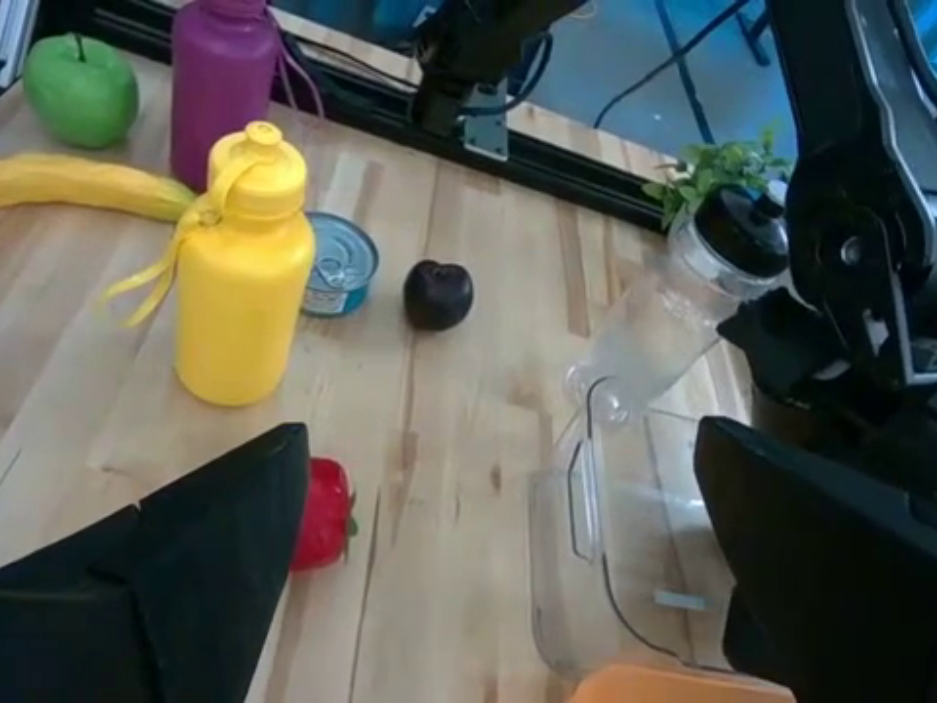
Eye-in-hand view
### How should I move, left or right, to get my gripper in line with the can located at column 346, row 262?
Left, no doubt.

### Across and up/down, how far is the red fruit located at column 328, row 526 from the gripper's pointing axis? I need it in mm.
You'd move 81 millimeters to the left and 154 millimeters down.

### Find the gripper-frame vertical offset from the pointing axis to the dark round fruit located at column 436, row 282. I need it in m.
Move the gripper 0.071 meters down.

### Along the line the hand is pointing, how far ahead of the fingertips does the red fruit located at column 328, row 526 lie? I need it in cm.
Around 19.0 centimeters to go.

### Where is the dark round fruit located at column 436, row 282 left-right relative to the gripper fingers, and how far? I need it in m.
I'd say 0.029 meters to the left.

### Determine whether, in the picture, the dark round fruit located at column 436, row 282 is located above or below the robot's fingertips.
The dark round fruit located at column 436, row 282 appears above the robot's fingertips in the picture.

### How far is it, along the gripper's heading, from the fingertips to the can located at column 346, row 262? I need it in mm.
394 millimeters along the approach axis.

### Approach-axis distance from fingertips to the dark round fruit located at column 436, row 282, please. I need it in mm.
386 millimeters in the pointing direction.

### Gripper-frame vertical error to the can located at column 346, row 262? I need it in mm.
The gripper's vertical error to the can located at column 346, row 262, expressed in its own frame, is 57 millimeters down.

